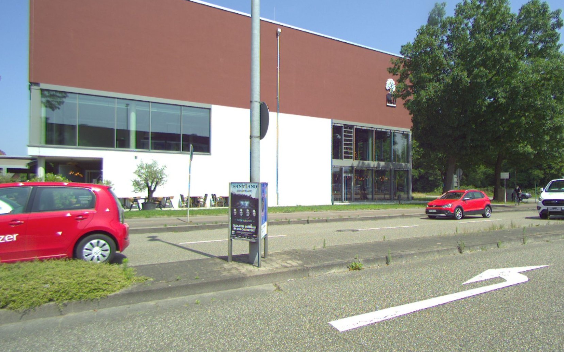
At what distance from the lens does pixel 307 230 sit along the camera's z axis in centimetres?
1075

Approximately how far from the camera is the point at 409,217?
1605 centimetres

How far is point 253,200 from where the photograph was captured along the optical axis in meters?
5.24

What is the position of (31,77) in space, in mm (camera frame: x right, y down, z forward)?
(-14436, -5463, 20433)

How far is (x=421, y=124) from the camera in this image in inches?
1059

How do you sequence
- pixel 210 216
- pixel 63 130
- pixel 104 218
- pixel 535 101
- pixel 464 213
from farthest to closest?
pixel 63 130
pixel 535 101
pixel 464 213
pixel 210 216
pixel 104 218

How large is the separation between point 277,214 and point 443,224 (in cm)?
729

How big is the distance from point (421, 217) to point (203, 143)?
35306 mm

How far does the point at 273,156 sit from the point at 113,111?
11.5m

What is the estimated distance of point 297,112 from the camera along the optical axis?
93.2ft

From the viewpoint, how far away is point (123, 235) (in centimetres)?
614

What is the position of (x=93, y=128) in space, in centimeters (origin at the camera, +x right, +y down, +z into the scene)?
(-1838, -449, 3423)

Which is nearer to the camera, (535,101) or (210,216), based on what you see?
(210,216)

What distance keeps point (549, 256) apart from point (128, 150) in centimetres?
2253

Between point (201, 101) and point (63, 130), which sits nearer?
point (201, 101)

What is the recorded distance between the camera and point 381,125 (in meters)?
32.5

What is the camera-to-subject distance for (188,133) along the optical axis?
31147mm

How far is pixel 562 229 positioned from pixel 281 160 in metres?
20.4

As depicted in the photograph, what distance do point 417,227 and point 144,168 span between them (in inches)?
716

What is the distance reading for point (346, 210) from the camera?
18.5 meters

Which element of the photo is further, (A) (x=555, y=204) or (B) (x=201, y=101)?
(B) (x=201, y=101)

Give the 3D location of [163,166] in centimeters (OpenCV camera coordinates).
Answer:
(-806, -62, 2360)

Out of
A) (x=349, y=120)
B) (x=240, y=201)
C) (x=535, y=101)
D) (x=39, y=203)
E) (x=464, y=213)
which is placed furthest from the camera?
(x=349, y=120)
